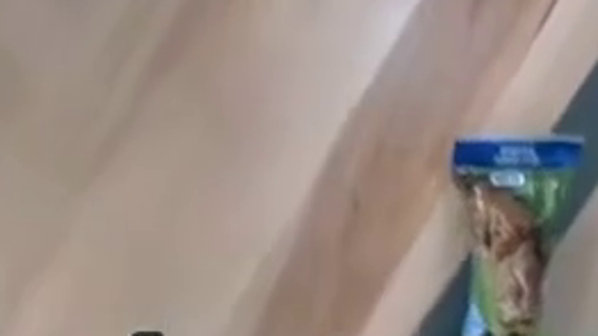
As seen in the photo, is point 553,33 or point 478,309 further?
point 553,33

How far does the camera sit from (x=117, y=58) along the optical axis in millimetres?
275

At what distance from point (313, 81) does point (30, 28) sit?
0.349ft

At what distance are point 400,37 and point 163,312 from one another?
5.39 inches

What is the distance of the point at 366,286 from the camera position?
27.7 cm

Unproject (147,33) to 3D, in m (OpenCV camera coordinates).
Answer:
(-0.057, -0.050, 0.277)

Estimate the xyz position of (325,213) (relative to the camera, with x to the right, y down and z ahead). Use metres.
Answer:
(0.009, 0.017, 0.279)

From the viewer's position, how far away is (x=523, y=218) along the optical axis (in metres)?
0.271

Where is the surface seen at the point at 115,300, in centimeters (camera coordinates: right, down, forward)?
(-6.7, 4.8, 26.3)

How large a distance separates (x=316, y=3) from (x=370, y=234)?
0.293 feet

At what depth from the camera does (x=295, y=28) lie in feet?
0.938

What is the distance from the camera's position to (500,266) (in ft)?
0.868

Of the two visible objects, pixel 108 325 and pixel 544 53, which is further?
pixel 544 53

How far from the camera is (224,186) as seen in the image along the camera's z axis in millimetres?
274

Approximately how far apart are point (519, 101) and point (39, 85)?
18.1cm

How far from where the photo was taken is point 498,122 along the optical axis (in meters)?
0.293

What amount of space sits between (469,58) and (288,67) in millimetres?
70

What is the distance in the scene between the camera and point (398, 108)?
28.8cm

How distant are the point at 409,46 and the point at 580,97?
0.230 ft

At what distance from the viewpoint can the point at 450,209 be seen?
28.6cm
